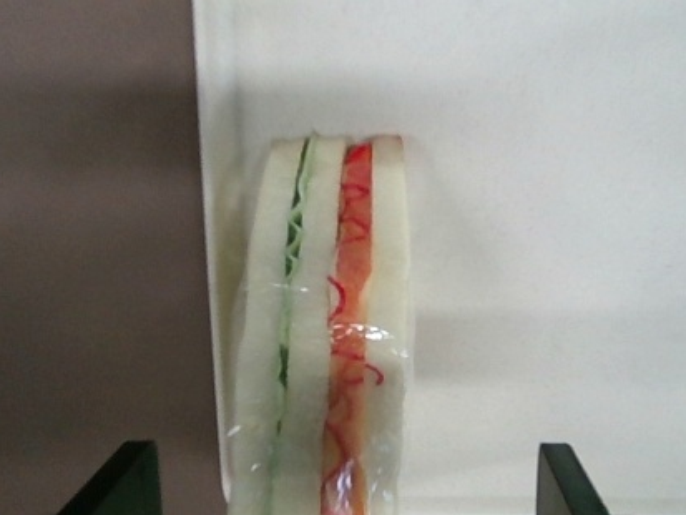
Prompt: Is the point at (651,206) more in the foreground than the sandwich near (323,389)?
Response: no

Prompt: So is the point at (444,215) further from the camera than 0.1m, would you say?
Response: yes

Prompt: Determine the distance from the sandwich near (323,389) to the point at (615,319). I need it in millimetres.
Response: The distance is about 133mm.

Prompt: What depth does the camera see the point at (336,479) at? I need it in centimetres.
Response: I'd say 17.1cm.

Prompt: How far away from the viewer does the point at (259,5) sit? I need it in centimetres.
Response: 21.9cm.

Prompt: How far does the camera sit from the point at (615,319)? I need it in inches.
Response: Somewhere near 9.8in.

